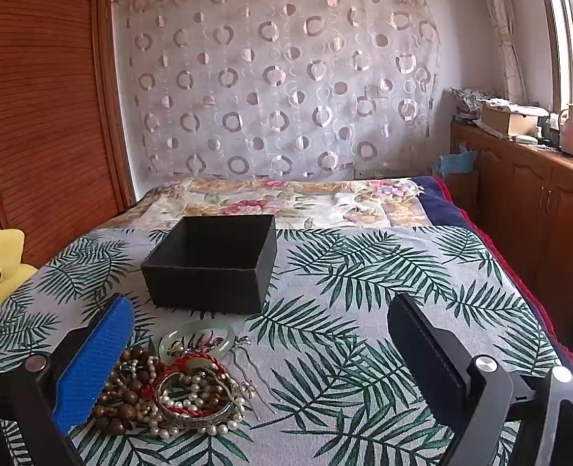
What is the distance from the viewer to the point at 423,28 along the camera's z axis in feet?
5.562

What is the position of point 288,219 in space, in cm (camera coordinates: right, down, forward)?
(0.7, -5.3, 122.0)

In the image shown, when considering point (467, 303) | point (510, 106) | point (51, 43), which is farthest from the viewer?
point (510, 106)

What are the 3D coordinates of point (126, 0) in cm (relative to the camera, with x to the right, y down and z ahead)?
(-120.8, -179.3, 169.2)

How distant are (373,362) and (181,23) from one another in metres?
2.380

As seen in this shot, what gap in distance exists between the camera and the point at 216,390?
0.221m

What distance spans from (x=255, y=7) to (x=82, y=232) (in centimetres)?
179.6

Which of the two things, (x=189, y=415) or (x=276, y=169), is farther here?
(x=276, y=169)

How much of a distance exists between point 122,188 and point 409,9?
2.174m

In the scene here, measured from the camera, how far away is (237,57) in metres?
1.910

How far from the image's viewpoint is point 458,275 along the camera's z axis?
1.115 ft

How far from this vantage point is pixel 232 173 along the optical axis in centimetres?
229.0

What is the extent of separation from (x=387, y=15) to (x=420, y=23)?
9.83 inches

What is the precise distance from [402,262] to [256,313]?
0.195 m

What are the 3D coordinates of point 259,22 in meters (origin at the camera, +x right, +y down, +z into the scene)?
(-0.162, -1.431, 1.791)

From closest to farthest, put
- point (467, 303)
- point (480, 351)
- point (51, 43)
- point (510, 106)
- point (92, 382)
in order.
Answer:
point (92, 382) → point (480, 351) → point (467, 303) → point (51, 43) → point (510, 106)

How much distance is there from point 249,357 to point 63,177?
1160 mm

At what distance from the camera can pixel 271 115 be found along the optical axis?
2082 mm

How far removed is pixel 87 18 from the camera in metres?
0.940

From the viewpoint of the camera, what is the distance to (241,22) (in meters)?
1.793

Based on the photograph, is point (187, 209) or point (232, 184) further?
point (232, 184)

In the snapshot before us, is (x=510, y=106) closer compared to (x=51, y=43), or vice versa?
(x=51, y=43)

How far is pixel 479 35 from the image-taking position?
1.649m
